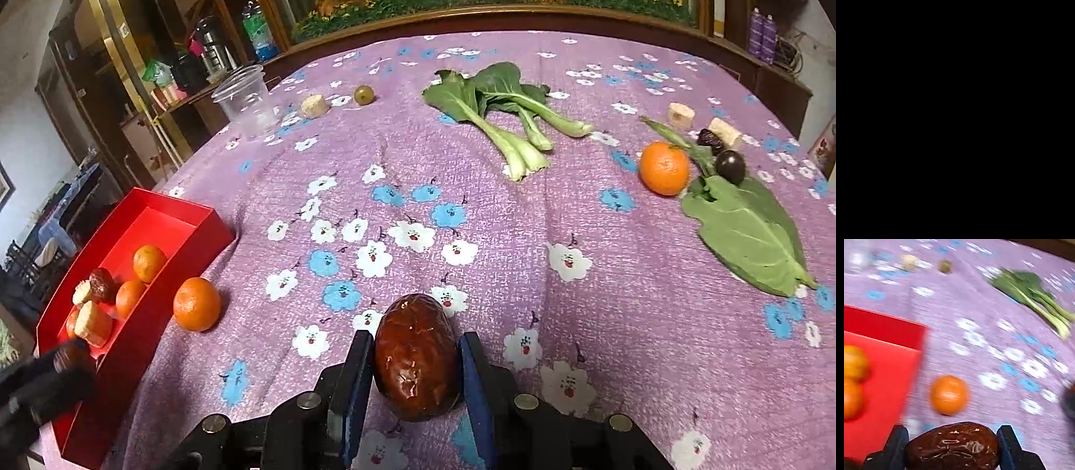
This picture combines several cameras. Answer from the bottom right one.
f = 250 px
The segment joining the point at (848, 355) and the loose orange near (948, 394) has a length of 8.9 centimetres.
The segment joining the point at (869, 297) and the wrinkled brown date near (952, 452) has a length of 27.3 centimetres.
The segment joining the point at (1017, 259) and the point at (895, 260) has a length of 31.3 centimetres.
